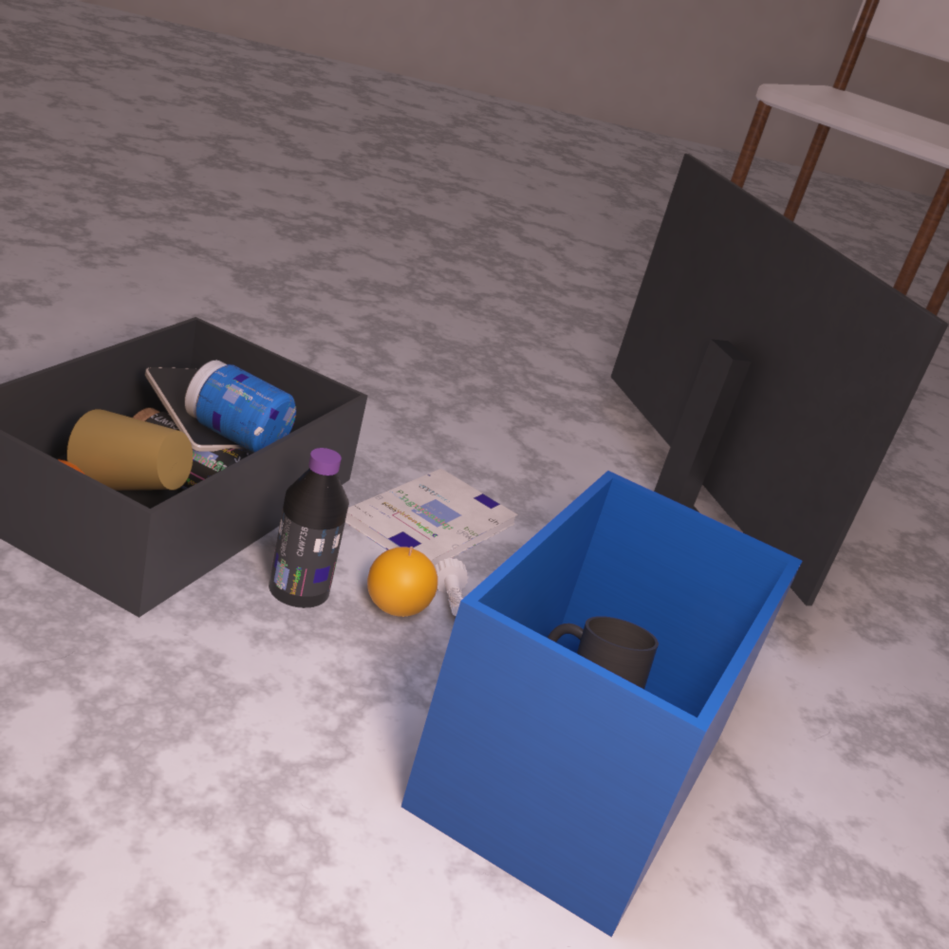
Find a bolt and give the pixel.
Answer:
[452,581]

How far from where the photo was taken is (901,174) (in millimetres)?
4242

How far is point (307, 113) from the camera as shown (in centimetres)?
299.0

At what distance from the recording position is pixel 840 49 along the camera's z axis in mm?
3968

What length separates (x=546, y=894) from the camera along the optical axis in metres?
0.874

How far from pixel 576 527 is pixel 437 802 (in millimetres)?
275

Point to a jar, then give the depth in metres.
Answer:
(239, 405), 1.168 metres

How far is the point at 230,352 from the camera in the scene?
1369mm

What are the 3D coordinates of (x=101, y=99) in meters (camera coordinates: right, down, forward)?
(-0.895, -0.900, 2.611)

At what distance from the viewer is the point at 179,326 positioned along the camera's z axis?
1.349 meters

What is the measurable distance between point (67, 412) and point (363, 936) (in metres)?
0.700

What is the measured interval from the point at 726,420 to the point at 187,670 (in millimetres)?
677

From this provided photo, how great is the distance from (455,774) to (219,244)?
4.408 feet

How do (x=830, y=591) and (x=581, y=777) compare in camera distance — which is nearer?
(x=581, y=777)

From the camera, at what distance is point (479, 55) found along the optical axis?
3.824 m

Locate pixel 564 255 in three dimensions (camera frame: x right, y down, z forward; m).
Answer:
(0.199, -0.485, 2.415)

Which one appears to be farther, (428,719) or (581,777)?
(428,719)

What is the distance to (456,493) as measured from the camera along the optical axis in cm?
136.7

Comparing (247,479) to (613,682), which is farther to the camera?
(247,479)
